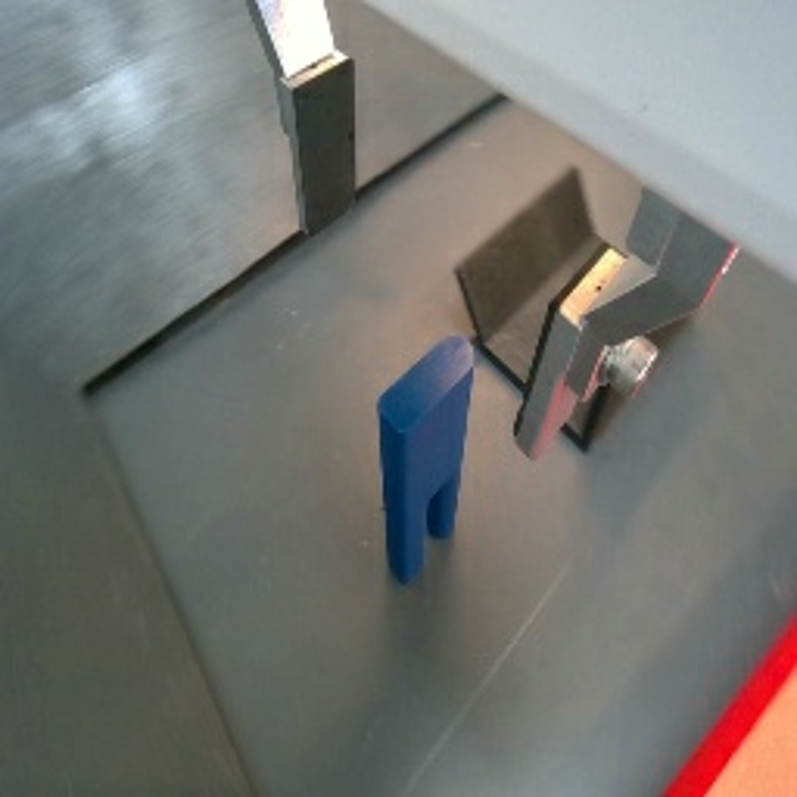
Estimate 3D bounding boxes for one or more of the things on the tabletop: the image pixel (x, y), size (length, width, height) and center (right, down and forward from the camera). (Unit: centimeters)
1. blue plastic peg: [424, 412]; [4.0, 1.6, 10.0]; [1.1, 2.8, 21.1] cm

